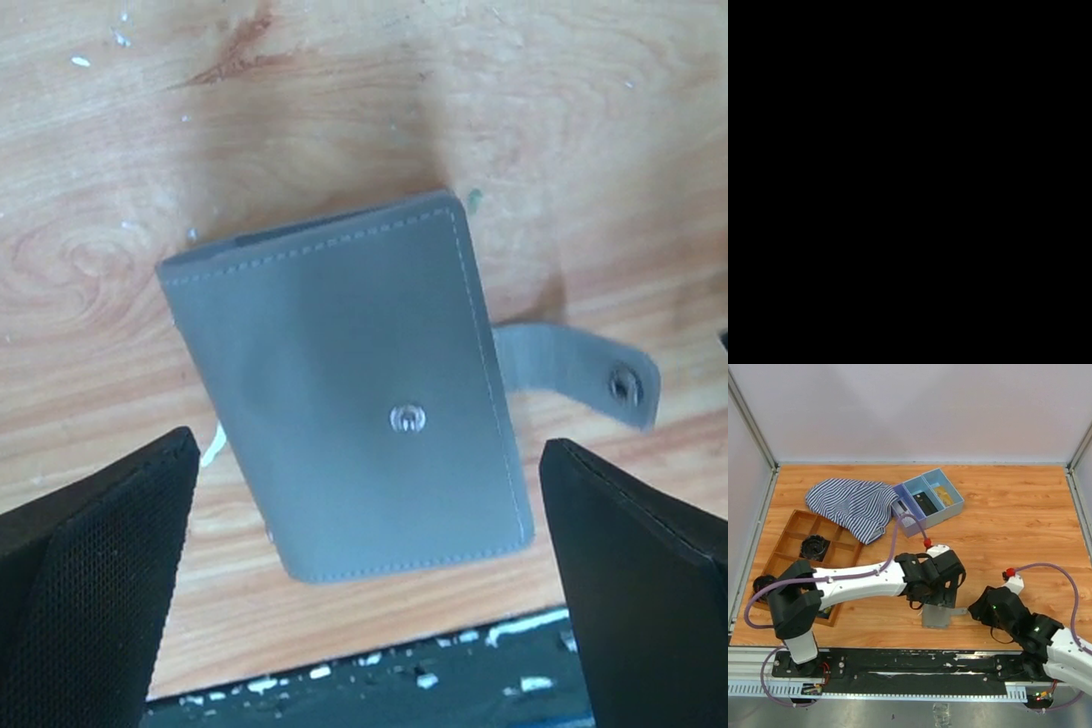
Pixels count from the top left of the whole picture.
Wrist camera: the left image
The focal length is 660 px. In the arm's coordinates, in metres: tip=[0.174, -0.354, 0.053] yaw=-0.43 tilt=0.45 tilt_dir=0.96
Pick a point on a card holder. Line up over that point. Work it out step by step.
Card holder: pixel (347, 395)
Spot straight below the gripper: (364, 409)
Offset right in the image: about -0.004 m
Offset up in the image: about 0.004 m
Image right, in the arm's axes = (cos(yaw), sin(yaw)) = (cos(-0.43), sin(-0.43)) = (0.909, -0.417)
Image up, in the arm's axes = (-sin(yaw), cos(yaw)) = (0.417, 0.909)
Move = offset right * image right + offset up * image up = -0.004 * (0.909, -0.417) + 0.004 * (0.417, 0.909) = (-0.002, 0.005) m
Goal = tip + move = (0.174, -0.354) + (-0.002, 0.005) = (0.172, -0.349) m
Distance to move = sqrt((-0.002)^2 + 0.005^2) = 0.005 m
Lined up before the move (within 0.02 m)? 0.005 < 0.02, so yes
